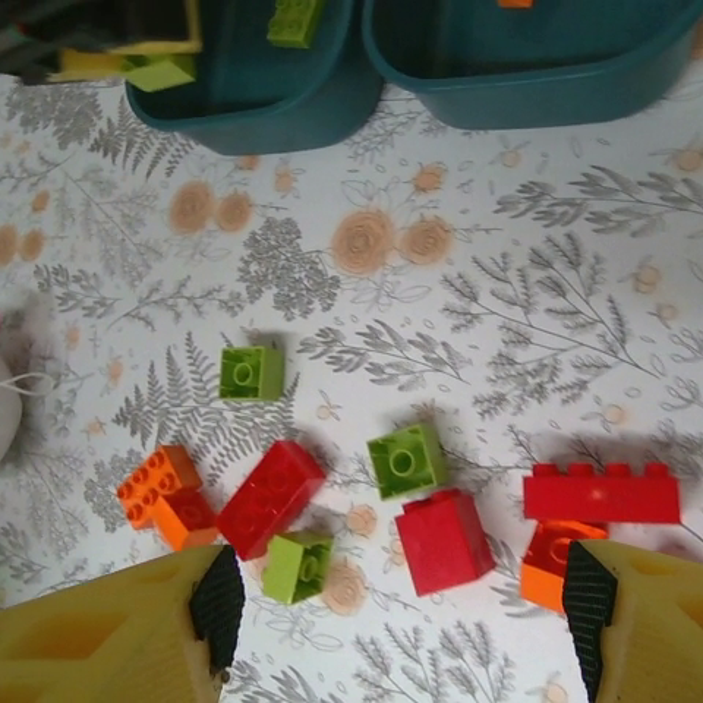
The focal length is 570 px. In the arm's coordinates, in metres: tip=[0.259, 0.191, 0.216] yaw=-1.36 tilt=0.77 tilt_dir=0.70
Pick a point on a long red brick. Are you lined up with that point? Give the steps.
Long red brick: at (601, 494)
Where the gripper would land, going straight down: (565, 511)
Offset right in the picture ~ 0.016 m
Offset up in the picture ~ 0.007 m
Picture right, in the arm's axes = (cos(yaw), sin(yaw)) = (cos(-1.36), sin(-1.36)) = (0.209, -0.978)
Picture up, in the arm's axes = (-sin(yaw), cos(yaw)) = (0.978, 0.209)
Move = offset right * picture right + offset up * picture up = 0.016 * (0.209, -0.978) + 0.007 * (0.978, 0.209) = (0.010, -0.014) m
Target = tip + move = (0.259, 0.191) + (0.010, -0.014) = (0.269, 0.177) m
Distance to move = sqrt(0.010**2 + (-0.014)**2) = 0.017 m
Lined up (within 0.02 m)? 0.017 < 0.02, so yes
